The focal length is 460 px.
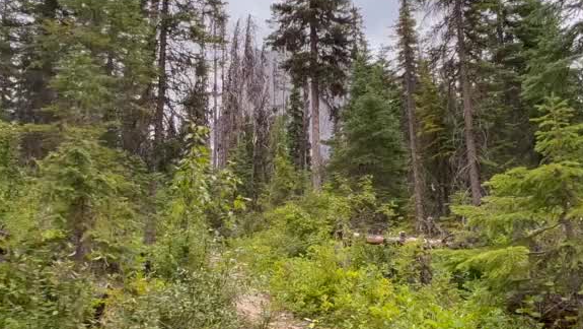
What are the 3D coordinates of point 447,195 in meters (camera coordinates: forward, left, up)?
(23.76, -7.96, -1.62)

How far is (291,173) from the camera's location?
75.8 feet

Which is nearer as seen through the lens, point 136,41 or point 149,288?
point 149,288

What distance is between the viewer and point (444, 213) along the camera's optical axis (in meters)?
22.9

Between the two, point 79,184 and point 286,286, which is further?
point 286,286

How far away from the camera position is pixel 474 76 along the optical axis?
17538mm

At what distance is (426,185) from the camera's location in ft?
80.9

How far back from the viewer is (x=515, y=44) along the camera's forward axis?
2037 centimetres

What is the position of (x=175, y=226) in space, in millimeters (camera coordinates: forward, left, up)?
(7324, 1858, -1005)

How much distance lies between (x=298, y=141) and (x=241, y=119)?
6788mm

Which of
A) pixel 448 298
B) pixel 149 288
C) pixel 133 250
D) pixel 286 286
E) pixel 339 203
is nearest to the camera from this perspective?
pixel 149 288

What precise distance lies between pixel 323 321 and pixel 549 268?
4918 millimetres

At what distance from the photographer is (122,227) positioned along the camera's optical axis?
6.82 metres

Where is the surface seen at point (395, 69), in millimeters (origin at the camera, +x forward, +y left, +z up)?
(26142, -5817, 5290)

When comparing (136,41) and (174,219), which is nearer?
(174,219)

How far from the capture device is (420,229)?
616 inches

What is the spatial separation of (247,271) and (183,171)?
3.49 metres

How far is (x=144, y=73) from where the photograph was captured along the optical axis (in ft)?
44.4

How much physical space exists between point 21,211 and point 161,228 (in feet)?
10.2

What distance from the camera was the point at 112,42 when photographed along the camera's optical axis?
1285 cm

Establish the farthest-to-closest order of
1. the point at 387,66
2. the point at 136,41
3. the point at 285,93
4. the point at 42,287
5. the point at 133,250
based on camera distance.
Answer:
1. the point at 285,93
2. the point at 387,66
3. the point at 136,41
4. the point at 133,250
5. the point at 42,287

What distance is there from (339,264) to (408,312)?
13.1 ft

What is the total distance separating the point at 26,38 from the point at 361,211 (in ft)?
48.7
